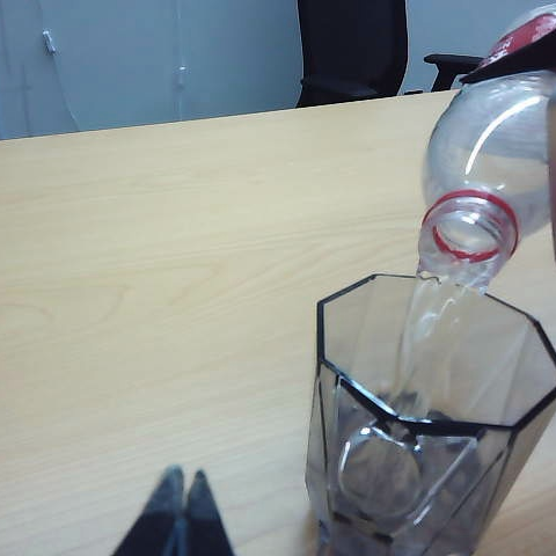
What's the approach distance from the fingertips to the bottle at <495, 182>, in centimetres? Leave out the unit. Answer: 12.2
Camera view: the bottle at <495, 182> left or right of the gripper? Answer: right
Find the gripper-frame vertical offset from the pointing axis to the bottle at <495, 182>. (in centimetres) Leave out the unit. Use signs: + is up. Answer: 1.7
